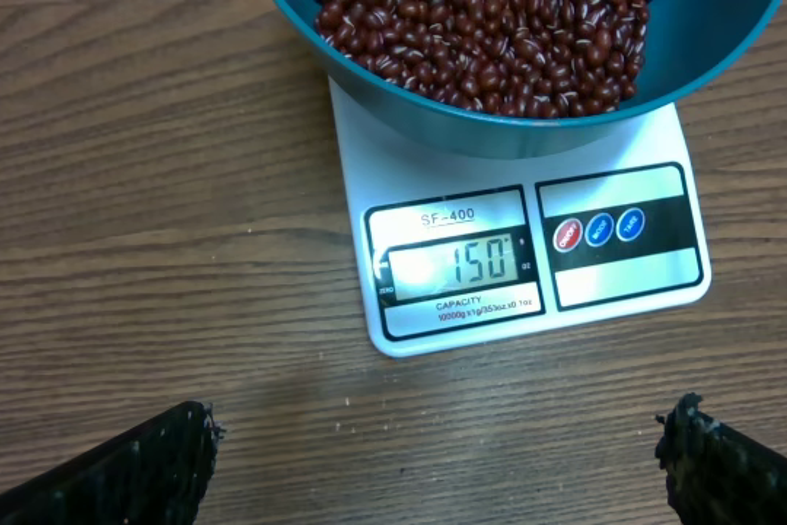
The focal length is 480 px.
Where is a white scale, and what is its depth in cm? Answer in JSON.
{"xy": [513, 248], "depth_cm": 20.0}
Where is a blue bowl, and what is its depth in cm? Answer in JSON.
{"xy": [701, 29], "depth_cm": 16.0}
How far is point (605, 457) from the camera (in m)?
0.20
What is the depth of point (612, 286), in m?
0.20
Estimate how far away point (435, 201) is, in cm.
19.9
